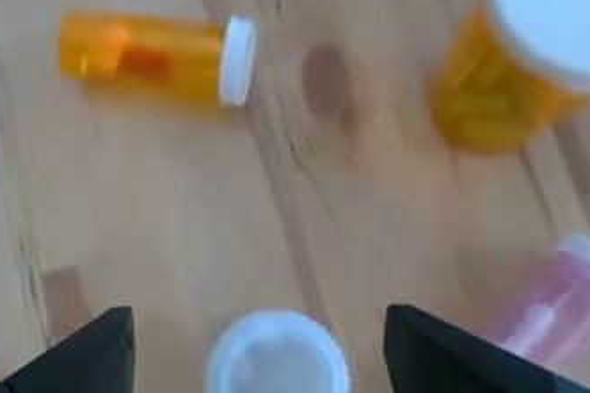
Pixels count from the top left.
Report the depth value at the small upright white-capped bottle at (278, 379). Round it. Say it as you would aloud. twelve centimetres
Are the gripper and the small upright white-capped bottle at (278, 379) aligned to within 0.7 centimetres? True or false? false
